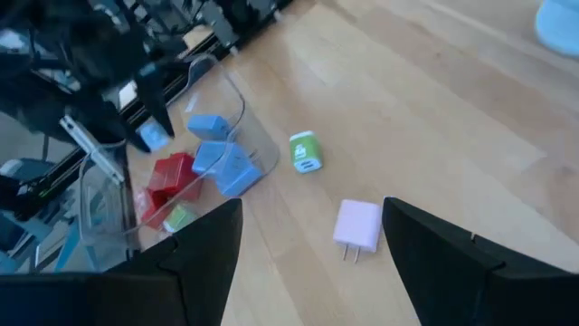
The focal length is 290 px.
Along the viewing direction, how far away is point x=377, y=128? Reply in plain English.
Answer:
From the lens, point x=377, y=128 is about 35.9 centimeters away.
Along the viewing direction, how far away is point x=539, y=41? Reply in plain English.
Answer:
From the lens, point x=539, y=41 is about 31.7 centimeters away.
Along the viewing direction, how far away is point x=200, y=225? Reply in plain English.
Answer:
From the lens, point x=200, y=225 is about 8.1 centimeters away.
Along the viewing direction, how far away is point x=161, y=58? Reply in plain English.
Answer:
From the lens, point x=161, y=58 is about 33.6 centimeters away.
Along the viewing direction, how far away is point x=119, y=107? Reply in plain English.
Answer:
From the lens, point x=119, y=107 is about 69.1 centimeters away.
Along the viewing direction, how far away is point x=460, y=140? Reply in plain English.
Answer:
From the lens, point x=460, y=140 is about 30.8 centimeters away.
